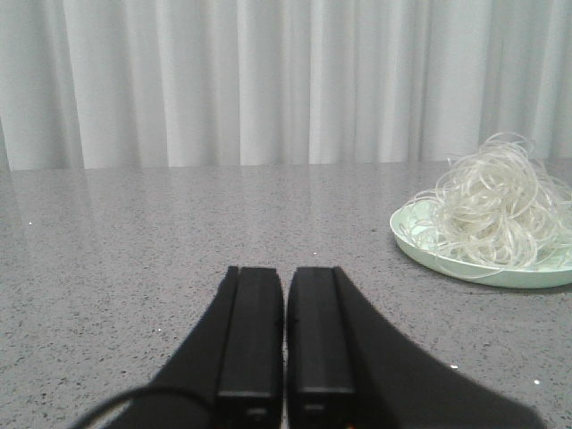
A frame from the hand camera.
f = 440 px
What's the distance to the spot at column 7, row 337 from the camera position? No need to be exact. Around 30cm
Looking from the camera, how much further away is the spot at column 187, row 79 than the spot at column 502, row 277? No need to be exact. Around 42cm
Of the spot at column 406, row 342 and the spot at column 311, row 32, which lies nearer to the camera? The spot at column 406, row 342
